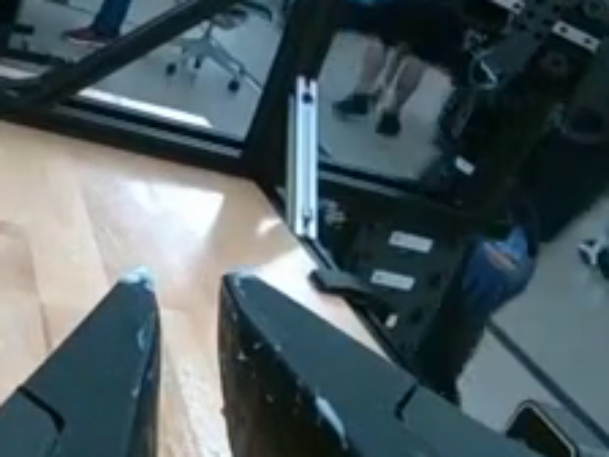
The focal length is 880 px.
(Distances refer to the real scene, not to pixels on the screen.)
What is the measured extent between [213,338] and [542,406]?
176 millimetres

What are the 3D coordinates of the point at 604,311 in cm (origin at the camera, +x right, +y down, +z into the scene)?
(117.3, 32.3, 397.4)

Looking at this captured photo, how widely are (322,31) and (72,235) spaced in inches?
13.28

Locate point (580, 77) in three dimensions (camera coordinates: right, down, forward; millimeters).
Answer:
(237, -136, 846)

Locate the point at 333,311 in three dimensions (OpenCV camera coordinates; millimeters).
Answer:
(15, 56, 633)

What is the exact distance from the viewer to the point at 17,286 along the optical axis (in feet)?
1.592

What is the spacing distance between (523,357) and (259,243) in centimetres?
260.6

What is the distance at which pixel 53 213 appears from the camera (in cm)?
59.5

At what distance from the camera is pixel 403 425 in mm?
72

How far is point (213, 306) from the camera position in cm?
56.6

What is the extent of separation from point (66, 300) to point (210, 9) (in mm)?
352

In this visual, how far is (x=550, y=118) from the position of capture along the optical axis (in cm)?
88.8

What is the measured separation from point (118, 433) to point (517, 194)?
3.055 feet

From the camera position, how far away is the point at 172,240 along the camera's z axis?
2.095 feet

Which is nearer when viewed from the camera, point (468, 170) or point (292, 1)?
point (292, 1)

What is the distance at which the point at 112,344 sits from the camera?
83 millimetres

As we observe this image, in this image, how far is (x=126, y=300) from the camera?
0.317 feet

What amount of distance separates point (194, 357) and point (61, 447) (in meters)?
0.440

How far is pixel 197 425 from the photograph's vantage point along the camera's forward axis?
43.7 cm
